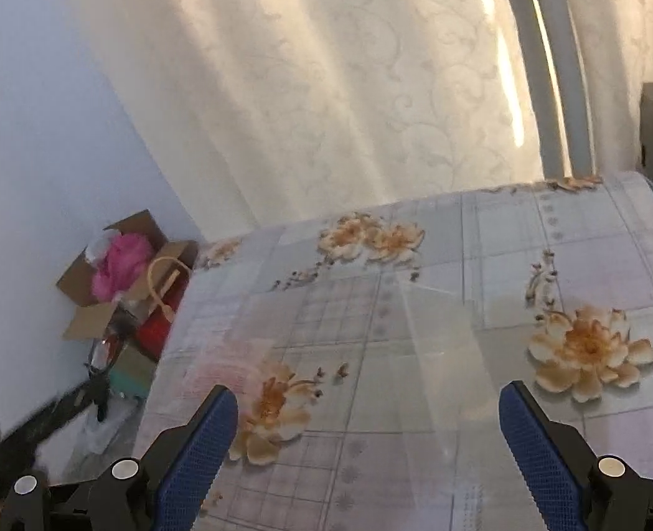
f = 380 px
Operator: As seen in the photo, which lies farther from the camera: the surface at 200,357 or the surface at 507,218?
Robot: surface at 200,357
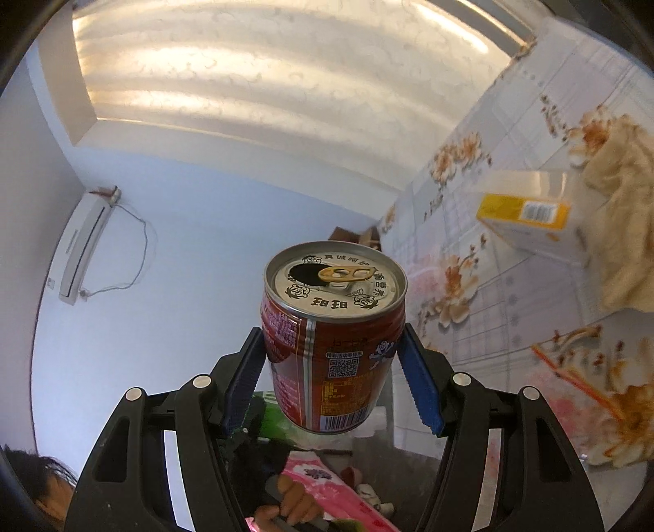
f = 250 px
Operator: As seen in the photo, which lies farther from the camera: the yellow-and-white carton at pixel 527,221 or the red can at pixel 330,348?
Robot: yellow-and-white carton
